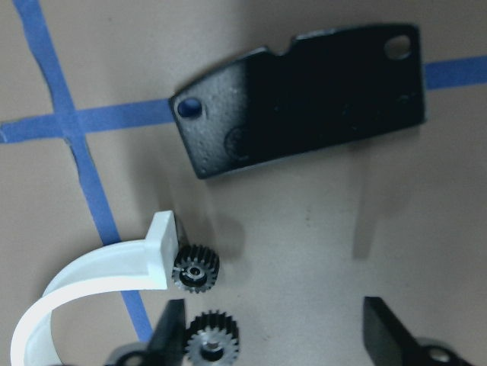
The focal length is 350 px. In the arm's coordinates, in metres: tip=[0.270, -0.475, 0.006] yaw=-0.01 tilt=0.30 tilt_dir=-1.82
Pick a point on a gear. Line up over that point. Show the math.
Gear: pixel (196, 263)
Spot straight below the gripper: (273, 285)
Error right in the image ≈ -0.034 m
Error up in the image ≈ 0.021 m
Image right, in the arm's axes = (cos(yaw), sin(yaw)) = (cos(-0.01), sin(-0.01)) = (1.000, -0.010)
Image up, in the arm's axes = (-sin(yaw), cos(yaw)) = (0.010, 1.000)
Move = error right · image right + error up · image up = -0.034 · (1.000, -0.010) + 0.021 · (0.010, 1.000) = (-0.034, 0.021) m
New position = tip + move = (0.270, -0.475) + (-0.034, 0.021) = (0.236, -0.454) m
Length of the move = √((-0.034)² + 0.021²) = 0.040 m
Lined up to begin with (within 0.02 m)? 0.040 ≥ 0.02, so no
